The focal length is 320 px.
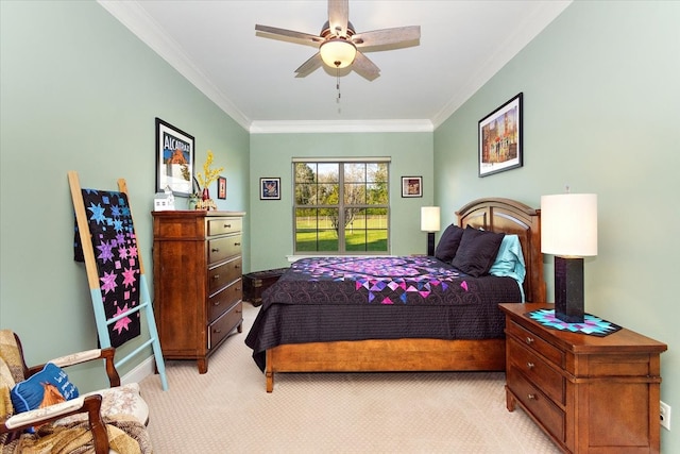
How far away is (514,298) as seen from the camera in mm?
2443

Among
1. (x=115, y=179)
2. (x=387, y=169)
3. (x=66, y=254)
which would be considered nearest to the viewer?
(x=66, y=254)

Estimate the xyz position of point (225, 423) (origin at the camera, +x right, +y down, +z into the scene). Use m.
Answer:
(-0.72, 1.23, 2.02)

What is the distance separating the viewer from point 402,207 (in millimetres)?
5430

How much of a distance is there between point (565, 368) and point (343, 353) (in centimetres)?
140

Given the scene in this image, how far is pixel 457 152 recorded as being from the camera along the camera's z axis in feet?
14.3

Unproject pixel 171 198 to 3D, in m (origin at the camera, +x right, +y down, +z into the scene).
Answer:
(-1.47, -0.25, 2.81)

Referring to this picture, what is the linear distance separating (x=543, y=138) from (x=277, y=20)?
2309 mm

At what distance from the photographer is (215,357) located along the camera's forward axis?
9.82 ft

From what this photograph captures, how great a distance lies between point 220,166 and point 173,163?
1144 mm

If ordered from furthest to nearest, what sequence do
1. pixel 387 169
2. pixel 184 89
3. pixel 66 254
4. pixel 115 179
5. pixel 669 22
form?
1. pixel 387 169
2. pixel 184 89
3. pixel 115 179
4. pixel 66 254
5. pixel 669 22

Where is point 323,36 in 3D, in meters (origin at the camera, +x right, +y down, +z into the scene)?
(-0.12, -1.33, 2.26)

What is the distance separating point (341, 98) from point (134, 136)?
8.41 ft

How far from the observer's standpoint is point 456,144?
14.4 ft

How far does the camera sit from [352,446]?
71.4 inches

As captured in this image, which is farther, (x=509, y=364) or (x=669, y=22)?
(x=509, y=364)

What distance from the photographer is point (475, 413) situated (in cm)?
211

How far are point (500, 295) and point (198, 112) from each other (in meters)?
3.49

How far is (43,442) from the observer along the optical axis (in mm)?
1191

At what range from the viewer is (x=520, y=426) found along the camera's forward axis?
1961 mm

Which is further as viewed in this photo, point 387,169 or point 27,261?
point 387,169

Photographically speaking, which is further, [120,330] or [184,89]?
[184,89]

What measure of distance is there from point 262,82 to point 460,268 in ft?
9.75
